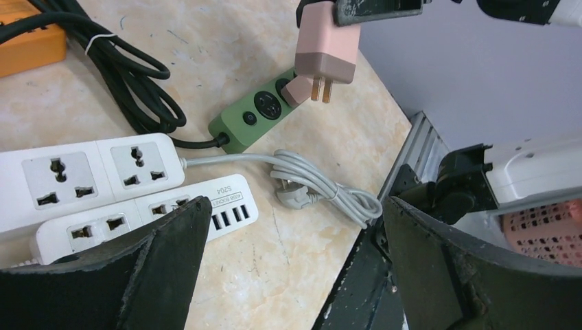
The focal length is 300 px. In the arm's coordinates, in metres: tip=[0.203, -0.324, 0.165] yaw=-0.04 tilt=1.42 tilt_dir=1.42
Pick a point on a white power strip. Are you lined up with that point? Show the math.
White power strip: at (73, 233)
Going straight down, the gripper lands at: (192, 257)
Gap right in the image ≈ -0.088 m
Gap up in the image ≈ -0.005 m (as if seen from straight overhead; perspective puts the point's pixel above the landing spot)
Image right, in the arm's axes = (cos(yaw), sin(yaw)) = (cos(-0.04), sin(-0.04)) = (0.999, -0.040)
Image up, in the arm's axes = (-sin(yaw), cos(yaw)) = (0.040, 0.999)
Move = gap right * image right + gap up * image up = -0.088 * (0.999, -0.040) + (-0.005) * (0.040, 0.999) = (-0.088, -0.001) m
Target = tip + move = (0.203, -0.324) + (-0.088, -0.001) = (0.115, -0.325) m
Length of the move = sqrt((-0.088)^2 + (-0.001)^2) = 0.088 m
Lined up (within 0.02 m)? 0.088 >= 0.02, so no
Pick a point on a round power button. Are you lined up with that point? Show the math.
Round power button: at (249, 118)
Going straight down, the gripper lands at: (192, 257)
Gap right in the image ≈ 0.026 m
Gap up in the image ≈ 0.141 m
Image right, in the arm's axes = (cos(yaw), sin(yaw)) = (cos(-0.04), sin(-0.04)) = (0.999, -0.040)
Image up, in the arm's axes = (-sin(yaw), cos(yaw)) = (0.040, 0.999)
Move = gap right * image right + gap up * image up = 0.026 * (0.999, -0.040) + 0.141 * (0.040, 0.999) = (0.032, 0.140) m
Target = tip + move = (0.203, -0.324) + (0.032, 0.140) = (0.235, -0.184) m
Length of the move = sqrt(0.032^2 + 0.140^2) = 0.144 m
Lined up (within 0.02 m)? 0.144 >= 0.02, so no
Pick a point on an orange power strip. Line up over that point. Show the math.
Orange power strip: at (35, 49)
Going straight down, the gripper lands at: (192, 257)
Gap right in the image ≈ -0.151 m
Gap up in the image ≈ 0.124 m
Image right, in the arm's axes = (cos(yaw), sin(yaw)) = (cos(-0.04), sin(-0.04)) = (0.999, -0.040)
Image up, in the arm's axes = (-sin(yaw), cos(yaw)) = (0.040, 0.999)
Move = gap right * image right + gap up * image up = -0.151 * (0.999, -0.040) + 0.124 * (0.040, 0.999) = (-0.146, 0.130) m
Target = tip + move = (0.203, -0.324) + (-0.146, 0.130) = (0.057, -0.194) m
Length of the move = sqrt((-0.146)^2 + 0.130^2) = 0.195 m
Lined up before the move (within 0.02 m)? 0.195 >= 0.02, so no
